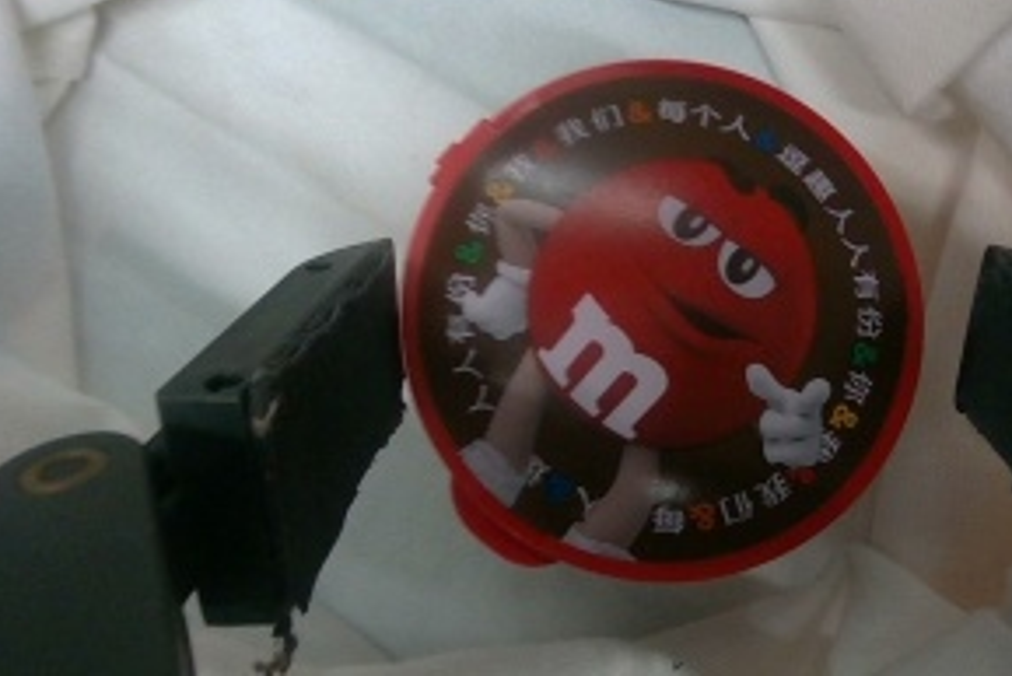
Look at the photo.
The true width of the cartoon lid at (x=660, y=316) is 2 in.
The cartoon lid at (x=660, y=316) appears at a camera distance of 3 in.
